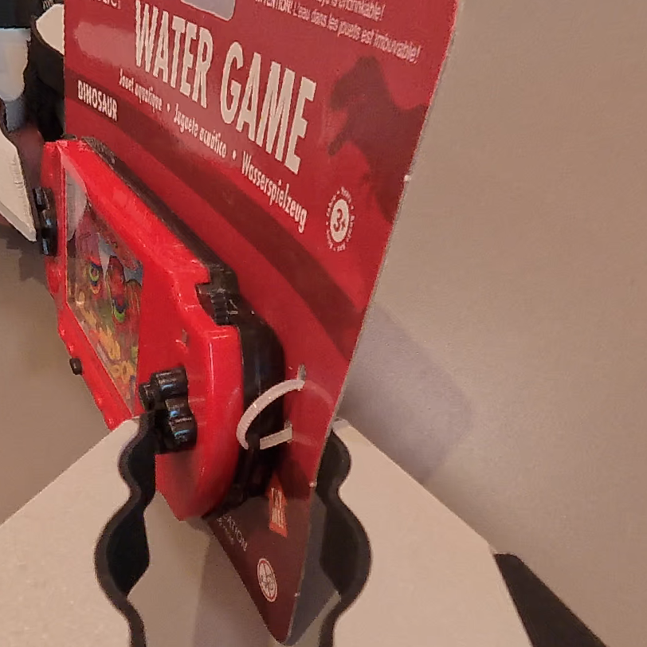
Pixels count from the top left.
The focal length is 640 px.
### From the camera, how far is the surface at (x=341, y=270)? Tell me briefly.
Looking through the camera, the surface at (x=341, y=270) is about 0.122 m away.

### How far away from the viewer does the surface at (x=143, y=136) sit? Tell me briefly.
The estimated depth of the surface at (x=143, y=136) from the camera is 0.196 m.

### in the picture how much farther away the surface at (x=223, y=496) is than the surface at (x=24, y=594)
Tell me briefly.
The surface at (x=223, y=496) is farther from the camera than the surface at (x=24, y=594) by 0.070 m.

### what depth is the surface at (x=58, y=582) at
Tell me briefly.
The depth of the surface at (x=58, y=582) is 0.077 m.

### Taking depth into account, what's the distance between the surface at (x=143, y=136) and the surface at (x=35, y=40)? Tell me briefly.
Measured point to point, the surface at (x=143, y=136) and the surface at (x=35, y=40) are 0.111 m apart.

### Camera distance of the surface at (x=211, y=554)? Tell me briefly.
In camera coordinates, the surface at (x=211, y=554) has a depth of 0.185 m.

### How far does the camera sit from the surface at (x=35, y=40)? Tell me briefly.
The surface at (x=35, y=40) has a depth from the camera of 0.271 m.

